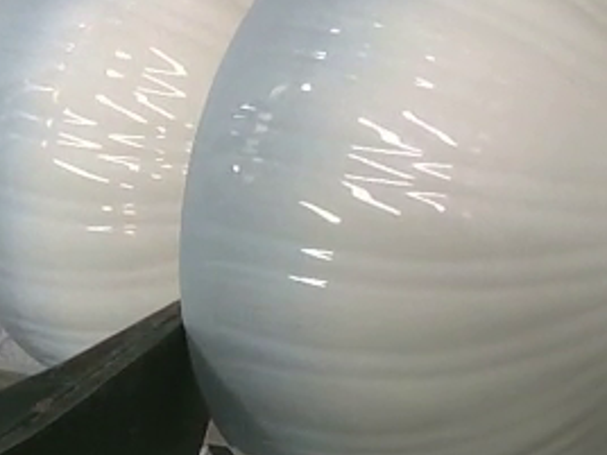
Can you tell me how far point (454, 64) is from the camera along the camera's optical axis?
120 millimetres

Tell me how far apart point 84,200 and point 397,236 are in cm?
7.3

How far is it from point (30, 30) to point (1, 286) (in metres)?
0.049

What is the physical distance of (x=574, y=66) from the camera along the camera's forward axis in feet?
0.392

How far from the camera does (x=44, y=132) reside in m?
0.170

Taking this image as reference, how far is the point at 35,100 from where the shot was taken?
0.171 metres

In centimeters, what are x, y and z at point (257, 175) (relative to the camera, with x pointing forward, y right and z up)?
(12.5, -0.6, 0.7)

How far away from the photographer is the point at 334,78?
124 millimetres

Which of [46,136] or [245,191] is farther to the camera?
[46,136]

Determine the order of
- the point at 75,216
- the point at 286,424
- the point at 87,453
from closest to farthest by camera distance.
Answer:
the point at 87,453 → the point at 286,424 → the point at 75,216

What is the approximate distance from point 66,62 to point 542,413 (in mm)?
106

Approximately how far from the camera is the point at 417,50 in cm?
12.1

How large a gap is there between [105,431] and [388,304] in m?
0.037

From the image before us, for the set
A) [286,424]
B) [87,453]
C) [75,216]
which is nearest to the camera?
[87,453]

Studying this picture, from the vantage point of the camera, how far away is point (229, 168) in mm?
128

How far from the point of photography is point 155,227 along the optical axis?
0.167m

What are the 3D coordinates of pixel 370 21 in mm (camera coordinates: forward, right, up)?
(125, 9, 29)

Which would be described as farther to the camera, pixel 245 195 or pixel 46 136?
pixel 46 136

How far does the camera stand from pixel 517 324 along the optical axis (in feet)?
0.383

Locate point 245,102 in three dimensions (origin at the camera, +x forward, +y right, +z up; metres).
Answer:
(0.130, -0.008, 0.018)

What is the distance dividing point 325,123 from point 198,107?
49mm
